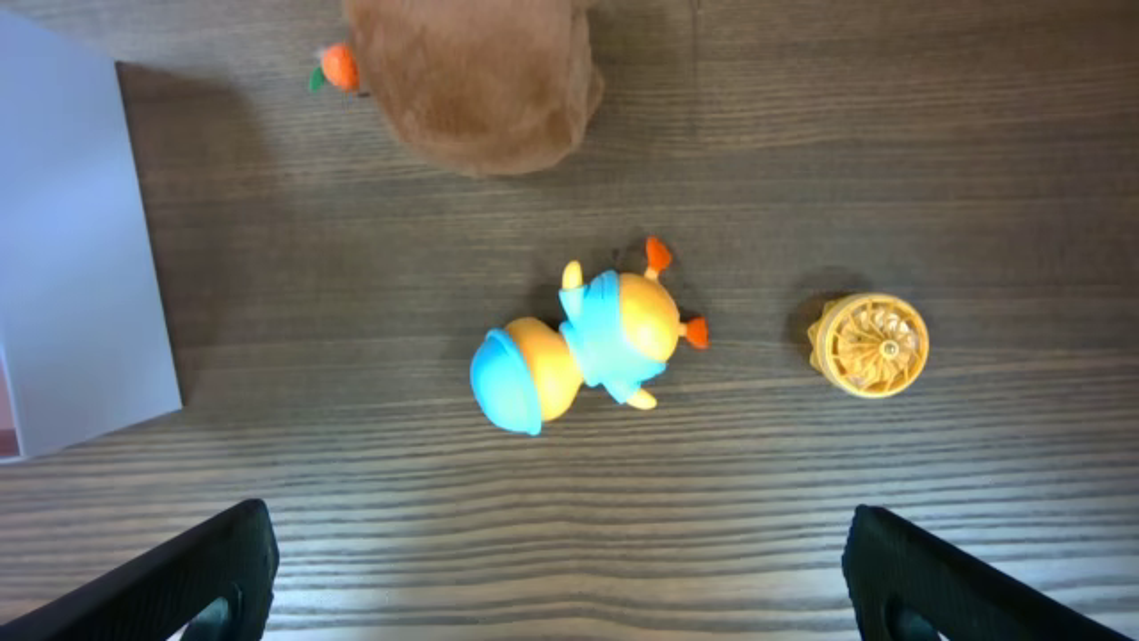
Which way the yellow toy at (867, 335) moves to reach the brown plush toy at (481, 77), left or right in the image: left.
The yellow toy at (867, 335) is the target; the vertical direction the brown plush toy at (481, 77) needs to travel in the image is down.
